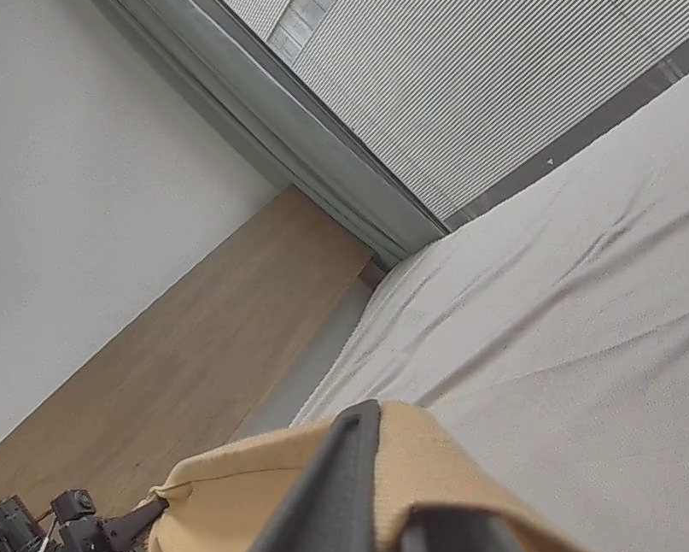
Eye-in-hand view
- How far away from the viewer does the spot at pixel (688, 440) sit?
- 12.2 in.
- How far away from the viewer does the spot at pixel (7, 244) sit?
- 41.6 in.
- Find which of the spot at pixel (686, 52) and the spot at pixel (673, 541) lies farther from the camera.
- The spot at pixel (686, 52).
- How far away from the viewer does the spot at pixel (94, 200) sit?
- 48.6 in.
- Need depth of the spot at pixel (566, 351) from the camera.
- 21.0 in.
- Find the depth of the spot at pixel (2, 339).
- 38.4 in.
- Taking depth into account, what's the distance between the spot at pixel (7, 244) and the spot at pixel (94, 200)?
- 11.3 in.
- Please estimate how far the spot at pixel (673, 541) lies from the spot at pixel (566, 351).
- 11.5 in.
